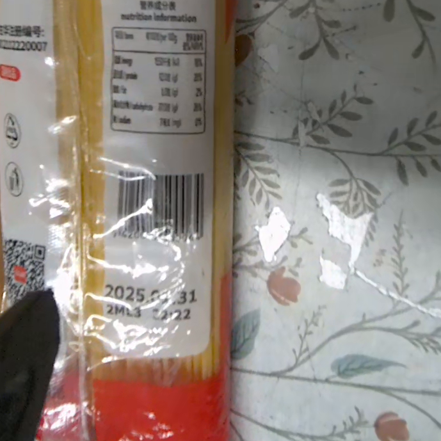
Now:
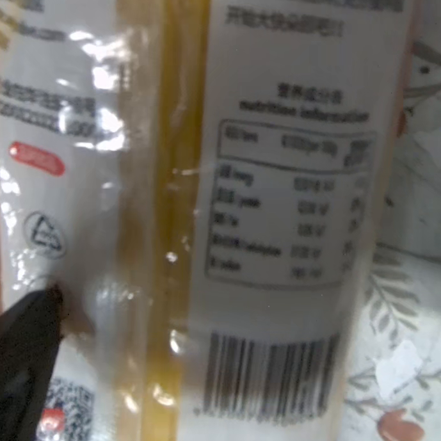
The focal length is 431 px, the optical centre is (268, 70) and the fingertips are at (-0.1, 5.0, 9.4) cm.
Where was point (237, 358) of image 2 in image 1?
[135, 189]
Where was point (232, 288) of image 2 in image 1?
[126, 135]
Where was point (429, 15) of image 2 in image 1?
out of view
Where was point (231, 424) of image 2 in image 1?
[138, 242]
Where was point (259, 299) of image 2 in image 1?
[143, 141]
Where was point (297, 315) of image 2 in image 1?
[168, 153]
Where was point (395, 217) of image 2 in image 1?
[254, 112]
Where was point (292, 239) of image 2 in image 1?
[158, 99]
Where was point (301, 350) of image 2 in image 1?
[176, 181]
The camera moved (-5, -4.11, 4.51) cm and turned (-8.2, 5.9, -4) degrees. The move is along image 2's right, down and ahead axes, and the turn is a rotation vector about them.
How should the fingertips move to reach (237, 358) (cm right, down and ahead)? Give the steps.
In image 1: (135, 189)
Lens distortion: small
With the camera's turn undone = (135, 189) rotated by (8.2, -5.9, 4) degrees = (83, 117)
Disparity in y = 117 - 358 = -241 px
Pixels from centre = 117 - 70 = 47 px
Depth = (focal length × move down - pixels from centre × move ahead) / disparity = (431 × (-4.11) - 47 × 4.51) / (-241) = (-1771.41 - 211.97) / (-241) = -1983.38 / (-241) = 8.2 cm
Right of the camera ≈ -0.6 cm
Down from the camera ≈ 5.1 cm
From the fingertips = (right, down, depth) - fingertips = (-0.6, 5.1, 8.2) - (-0.1, 5.0, 9.4) = (-0.5, 0.1, -1.2) cm
Is that point where the fingertips would close? yes
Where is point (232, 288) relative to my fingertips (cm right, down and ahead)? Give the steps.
In image 1: (126, 135)
Lens distortion: small
With the camera's turn undone = (126, 135) rotated by (8.2, -5.9, 4) degrees = (74, 62)
Disparity in y = 62 - 288 = -226 px
Pixels from centre = 62 - 70 = -8 px
Depth = (focal length × move down - pixels from centre × move ahead) / disparity = (431 × (-4.11) - (-8) × 4.51) / (-226) = (-1771.41 - (-36.08)) / (-226) = -1735.33 / (-226) = 7.7 cm
Right of the camera ≈ -0.6 cm
Down from the camera ≈ 3.6 cm
From the fingertips = (right, down, depth) - fingertips = (-0.6, 3.6, 7.7) - (-0.1, 5.0, 9.4) = (-0.5, -1.4, -1.7) cm
Is that point where the fingertips would close? no
